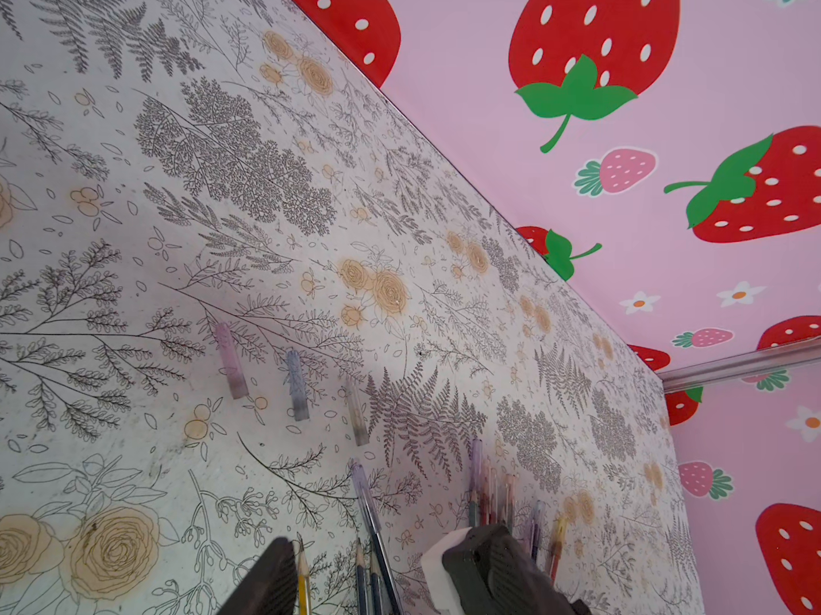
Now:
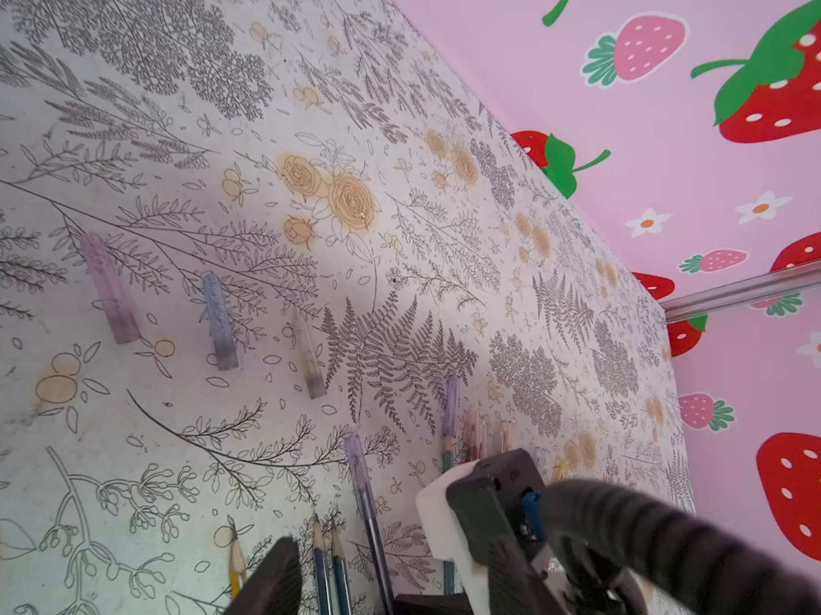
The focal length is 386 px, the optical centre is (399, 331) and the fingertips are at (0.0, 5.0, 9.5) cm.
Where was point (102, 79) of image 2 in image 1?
[231, 216]
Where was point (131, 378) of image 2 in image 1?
[240, 423]
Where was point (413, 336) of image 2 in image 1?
[434, 398]
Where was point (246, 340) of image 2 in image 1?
[313, 399]
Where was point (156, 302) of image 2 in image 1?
[257, 369]
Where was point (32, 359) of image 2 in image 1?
[183, 408]
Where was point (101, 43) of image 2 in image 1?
[231, 191]
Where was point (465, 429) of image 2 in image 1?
[478, 478]
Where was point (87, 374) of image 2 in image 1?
[214, 420]
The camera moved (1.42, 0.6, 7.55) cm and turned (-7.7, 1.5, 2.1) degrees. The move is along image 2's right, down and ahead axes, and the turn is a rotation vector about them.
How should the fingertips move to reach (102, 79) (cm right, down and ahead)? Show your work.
In image 1: (231, 216)
Lens distortion: small
Without the rotation = (231, 216) rotated by (7.7, -1.5, -2.1) degrees = (205, 162)
Disparity in x = 205 - 102 = 103 px
Pixels from centre = 205 - 399 = -194 px
Depth = (focal length · move right - pixels from centre · move ahead) / disparity = (386 · 1.42 - (-194) · 7.55) / 103 = (548.12 - (-1464.7)) / 103 = 2012.82 / 103 = 19.5 cm
Right of the camera ≈ -15.0 cm
Down from the camera ≈ -12.0 cm
From the fingertips = (right, down, depth) - fingertips = (-15.0, -12.0, 19.5) - (0.0, 5.0, 9.5) = (-15.0, -17.0, 10.0) cm
Would closing now pinch that exact spot? no
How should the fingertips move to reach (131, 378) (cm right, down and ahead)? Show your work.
In image 1: (240, 423)
Lens distortion: small
Without the rotation = (240, 423) rotated by (7.7, -1.5, -2.1) degrees = (234, 376)
Disparity in x = 234 - 131 = 103 px
Pixels from centre = 234 - 399 = -165 px
Depth = (focal length · move right - pixels from centre · move ahead) / disparity = (386 · 1.42 - (-165) · 7.55) / 103 = (548.12 - (-1245.75)) / 103 = 1793.87 / 103 = 17.4 cm
Right of the camera ≈ -12.0 cm
Down from the camera ≈ 1.9 cm
From the fingertips = (right, down, depth) - fingertips = (-12.0, 1.9, 17.4) - (0.0, 5.0, 9.5) = (-12.0, -3.1, 7.9) cm
Would closing now pinch that exact spot? no
